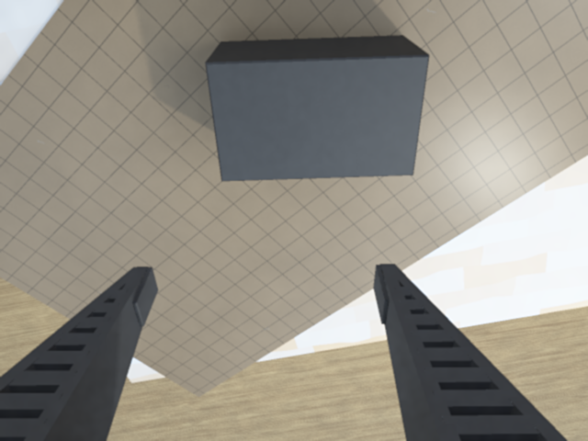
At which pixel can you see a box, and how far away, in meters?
(317,107), 0.198 meters

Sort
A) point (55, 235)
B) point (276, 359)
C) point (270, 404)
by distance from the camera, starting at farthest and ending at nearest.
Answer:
point (270, 404) → point (276, 359) → point (55, 235)

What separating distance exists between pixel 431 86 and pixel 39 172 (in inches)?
9.89

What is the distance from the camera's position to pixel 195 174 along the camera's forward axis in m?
0.276

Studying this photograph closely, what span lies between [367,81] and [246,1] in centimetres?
8.3

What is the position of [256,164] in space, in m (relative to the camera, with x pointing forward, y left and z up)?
(0.214, 0.019, 0.028)

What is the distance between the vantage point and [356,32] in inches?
9.07

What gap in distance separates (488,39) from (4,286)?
4.311 feet

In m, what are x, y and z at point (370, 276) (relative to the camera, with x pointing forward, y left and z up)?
(0.324, -0.059, -0.043)

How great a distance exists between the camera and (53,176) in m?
0.276

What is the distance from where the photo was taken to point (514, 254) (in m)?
0.315

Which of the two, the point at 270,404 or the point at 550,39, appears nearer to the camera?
the point at 550,39

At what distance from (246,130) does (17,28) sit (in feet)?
0.468

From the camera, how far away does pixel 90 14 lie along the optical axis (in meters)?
0.224

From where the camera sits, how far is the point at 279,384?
1391 millimetres

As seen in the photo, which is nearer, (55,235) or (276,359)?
(55,235)

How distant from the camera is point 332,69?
7.45 inches

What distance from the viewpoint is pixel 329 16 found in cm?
22.6
